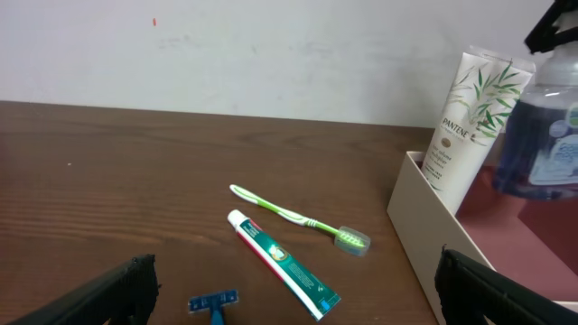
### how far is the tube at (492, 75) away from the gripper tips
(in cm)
25.1 centimetres.

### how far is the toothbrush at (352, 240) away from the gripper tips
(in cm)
23.8 centimetres.

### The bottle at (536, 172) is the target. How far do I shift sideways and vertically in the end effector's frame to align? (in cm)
Right: 23.9 centimetres, down: 6.0 centimetres.

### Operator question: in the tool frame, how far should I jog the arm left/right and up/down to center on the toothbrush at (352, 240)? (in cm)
Right: 6.8 centimetres, down: 14.3 centimetres.

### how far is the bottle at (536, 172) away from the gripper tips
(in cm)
30.4 centimetres.

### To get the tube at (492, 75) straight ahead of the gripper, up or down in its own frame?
Up.

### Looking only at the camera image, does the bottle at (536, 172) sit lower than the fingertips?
No.

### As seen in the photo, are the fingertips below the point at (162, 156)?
Yes.

